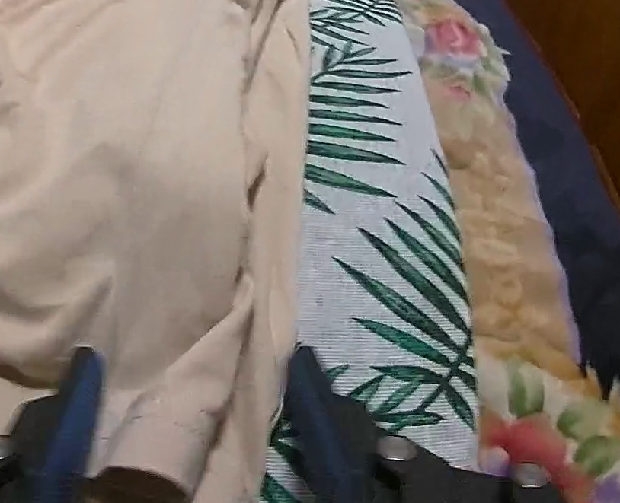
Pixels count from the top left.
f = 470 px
Q: Which is nearer to us in this shot, the floral bedspread @ [495, 221] or pixel [16, 126]? Reply in plain English.
A: Pixel [16, 126] is in front.
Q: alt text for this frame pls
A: Beige garment on a leaf-print surface
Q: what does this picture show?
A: A wrist or hand-held camera view of a gripper over a beige garment lying on palm-leaf fabric, with floral fabric beside it.
Q: Could you work out the distance between the leaf cloth @ [388, 221] and the floral bedspread @ [495, 221]? Reply in plain English.
A: About 41 cm apart.
Q: How far is pixel [333, 56] to pixel [558, 399]? Reply in plain English.
A: Close to 39 cm.
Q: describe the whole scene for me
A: A beige garment is laid out on a white surface printed with green palm leaves. Under that is a floral fabric in yellow and pink tones, with a dark blue area and some brown at the right. Two dark, blurry gripper fingers come in from the bottom of the frame.
Q: What's the camera's distance to the leaf cloth @ [388, 221]? Reply in plain English.
A: The depth is 17 cm.
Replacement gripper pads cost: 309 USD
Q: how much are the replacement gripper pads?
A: The replacement gripper pads cost 309 USD.
